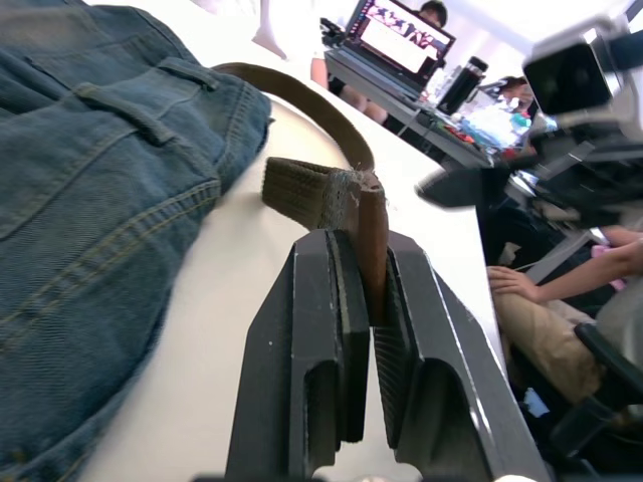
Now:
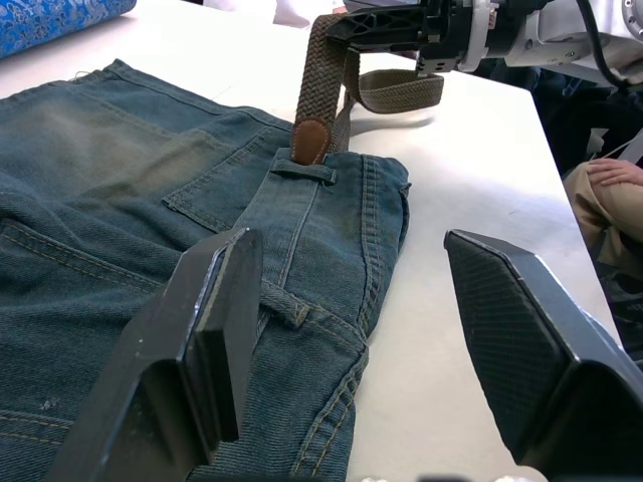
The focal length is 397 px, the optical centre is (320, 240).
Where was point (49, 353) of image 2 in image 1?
out of view
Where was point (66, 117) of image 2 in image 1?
out of view
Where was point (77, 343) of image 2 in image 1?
out of view
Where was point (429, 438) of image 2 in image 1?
out of view
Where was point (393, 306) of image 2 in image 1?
hidden
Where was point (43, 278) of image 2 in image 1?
out of view
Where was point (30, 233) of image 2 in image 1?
out of view
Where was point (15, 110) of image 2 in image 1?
out of view
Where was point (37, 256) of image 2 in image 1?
out of view
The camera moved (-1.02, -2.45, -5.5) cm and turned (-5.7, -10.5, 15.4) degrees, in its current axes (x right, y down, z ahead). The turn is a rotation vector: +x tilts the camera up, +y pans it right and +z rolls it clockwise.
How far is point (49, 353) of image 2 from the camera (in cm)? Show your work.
In image 1: out of view, so can't triangulate
Estimated depth ~ 18.6 cm
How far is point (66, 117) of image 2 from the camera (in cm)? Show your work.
In image 1: out of view, so can't triangulate
Estimated depth ~ 34.8 cm
